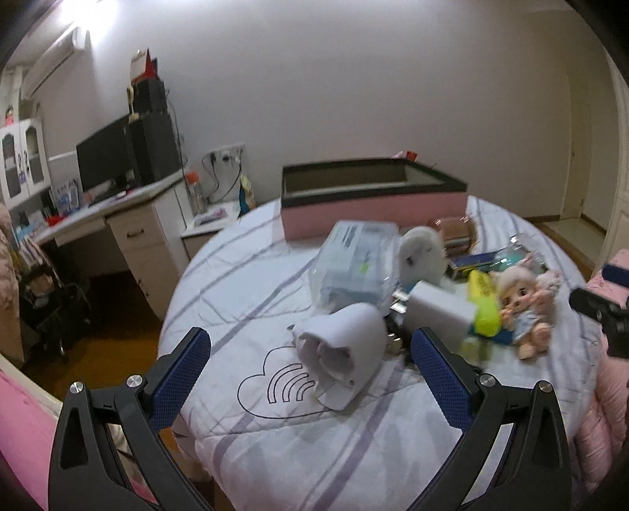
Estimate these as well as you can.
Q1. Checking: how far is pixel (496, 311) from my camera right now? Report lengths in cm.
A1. approximately 12.7 centimeters

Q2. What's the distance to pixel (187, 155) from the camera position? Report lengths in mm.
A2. approximately 1244 millimeters

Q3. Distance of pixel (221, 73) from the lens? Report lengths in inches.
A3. approximately 39.8 inches

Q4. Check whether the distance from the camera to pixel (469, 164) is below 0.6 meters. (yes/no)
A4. no

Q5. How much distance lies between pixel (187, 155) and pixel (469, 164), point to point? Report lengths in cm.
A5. approximately 195.8 centimeters

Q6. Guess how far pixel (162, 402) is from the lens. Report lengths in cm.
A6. approximately 6.2 centimeters

